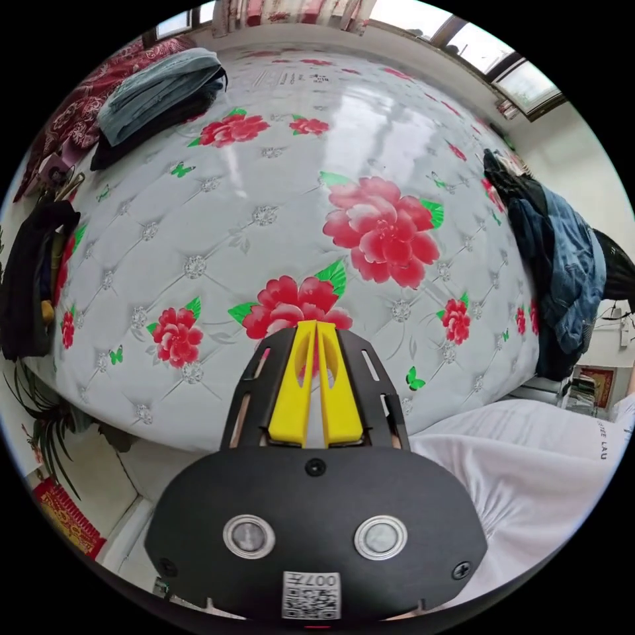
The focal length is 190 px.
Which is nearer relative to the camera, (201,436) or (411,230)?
(201,436)

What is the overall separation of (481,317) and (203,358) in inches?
22.10

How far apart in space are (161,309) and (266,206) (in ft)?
0.797

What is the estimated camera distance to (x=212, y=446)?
231mm

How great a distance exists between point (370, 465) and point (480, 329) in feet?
1.489

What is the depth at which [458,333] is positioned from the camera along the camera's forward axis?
314mm

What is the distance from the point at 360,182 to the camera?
0.975ft

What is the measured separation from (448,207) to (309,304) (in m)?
0.416

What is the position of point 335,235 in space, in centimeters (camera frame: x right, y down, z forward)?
(2.6, -14.1, 28.3)

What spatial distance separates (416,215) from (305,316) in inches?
12.00

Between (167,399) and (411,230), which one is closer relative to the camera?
(167,399)

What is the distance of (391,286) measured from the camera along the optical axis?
0.961 feet

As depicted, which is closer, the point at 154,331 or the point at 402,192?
the point at 154,331

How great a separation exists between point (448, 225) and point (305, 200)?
1.052 feet

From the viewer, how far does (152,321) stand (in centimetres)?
23.2

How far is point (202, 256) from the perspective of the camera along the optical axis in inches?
9.88

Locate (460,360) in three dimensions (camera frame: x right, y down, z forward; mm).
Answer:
(290, 79, 312)

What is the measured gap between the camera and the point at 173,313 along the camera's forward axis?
0.240 m

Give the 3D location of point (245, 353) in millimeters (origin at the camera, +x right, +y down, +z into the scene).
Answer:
(-108, 46, 255)

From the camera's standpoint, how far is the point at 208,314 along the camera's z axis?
25.0cm

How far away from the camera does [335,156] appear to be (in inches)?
11.57
